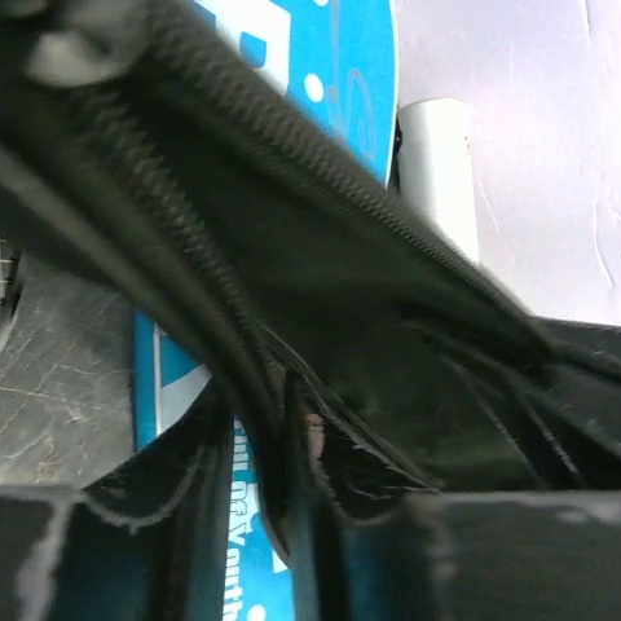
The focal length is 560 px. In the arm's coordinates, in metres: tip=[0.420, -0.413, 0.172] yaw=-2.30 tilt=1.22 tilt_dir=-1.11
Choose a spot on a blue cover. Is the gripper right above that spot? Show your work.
Blue cover: at (318, 44)
Spot straight below the gripper: (15, 394)
Offset right in the picture ≈ 0.180 m
Offset up in the picture ≈ 0.250 m
Picture right, in the arm's axes = (cos(yaw), sin(yaw)) = (cos(-2.30), sin(-2.30)) = (-0.666, -0.746)
Picture up, in the arm's axes = (-sin(yaw), cos(yaw)) = (0.746, -0.666)
Move = offset right × picture right + offset up × picture up = 0.180 × (-0.666, -0.746) + 0.250 × (0.746, -0.666) = (0.067, -0.301) m
Target = tip + move = (0.420, -0.413) + (0.067, -0.301) = (0.487, -0.714) m
Distance to move = √(0.067² + (-0.301)²) = 0.308 m
Lined up (within 0.02 m)? 0.308 ≥ 0.02, so no
